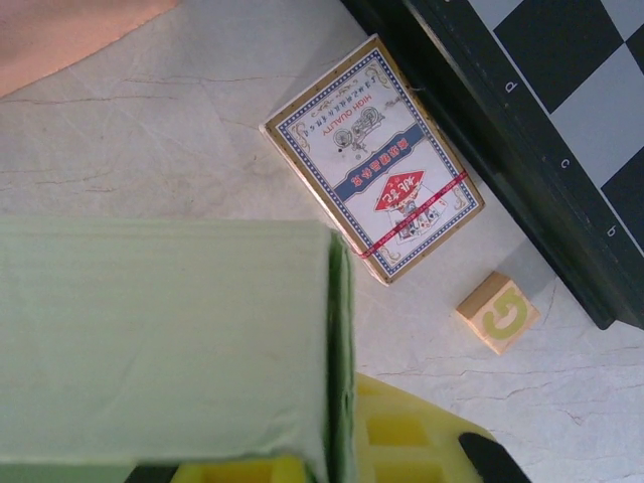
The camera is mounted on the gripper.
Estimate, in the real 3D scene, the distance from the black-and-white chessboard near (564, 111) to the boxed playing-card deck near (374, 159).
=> The distance is about 75 millimetres.
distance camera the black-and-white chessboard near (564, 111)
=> Its depth is about 152 millimetres.
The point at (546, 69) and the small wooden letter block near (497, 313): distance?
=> Best guess: 112 millimetres.
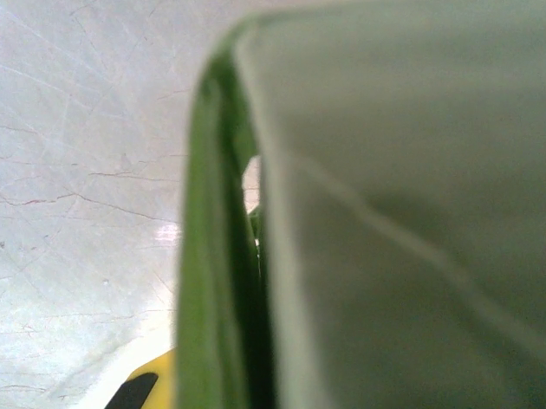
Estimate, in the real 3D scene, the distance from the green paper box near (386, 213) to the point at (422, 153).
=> The distance is about 40 millimetres.
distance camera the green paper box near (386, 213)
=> Its depth is about 177 millimetres.
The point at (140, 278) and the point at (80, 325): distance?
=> Best guess: 57 millimetres.
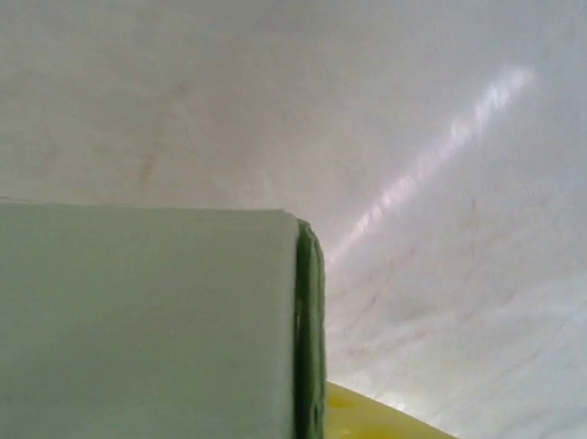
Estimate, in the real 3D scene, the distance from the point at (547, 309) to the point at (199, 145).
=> The distance is about 128 millimetres.
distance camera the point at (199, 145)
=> Its depth is about 126 millimetres.
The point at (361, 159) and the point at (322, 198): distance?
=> Best guess: 17 millimetres.
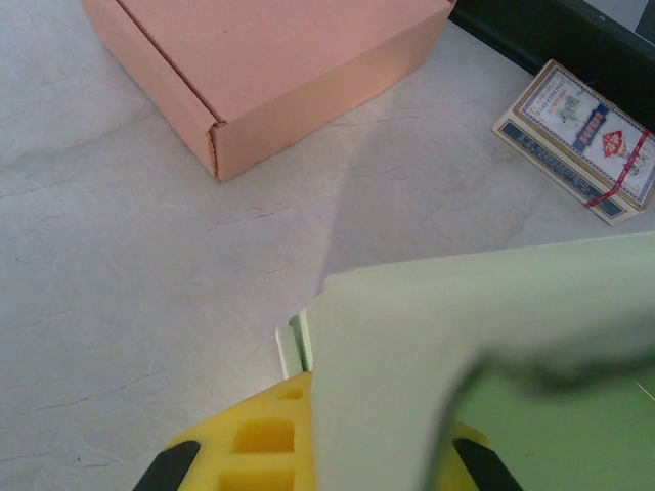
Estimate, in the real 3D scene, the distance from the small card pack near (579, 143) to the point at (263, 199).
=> The distance is about 175 millimetres.
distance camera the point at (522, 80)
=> Its depth is about 255 millimetres.
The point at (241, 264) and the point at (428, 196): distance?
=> Best guess: 102 millimetres.
